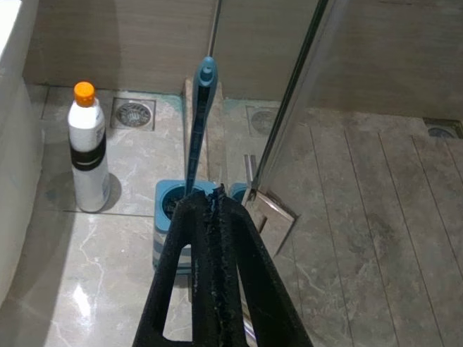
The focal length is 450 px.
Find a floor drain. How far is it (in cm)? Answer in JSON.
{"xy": [132, 113], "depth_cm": 96.5}
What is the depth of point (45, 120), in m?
0.963
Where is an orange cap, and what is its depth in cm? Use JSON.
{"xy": [89, 89], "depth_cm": 66.0}
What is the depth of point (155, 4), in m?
0.836
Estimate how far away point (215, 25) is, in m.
0.835
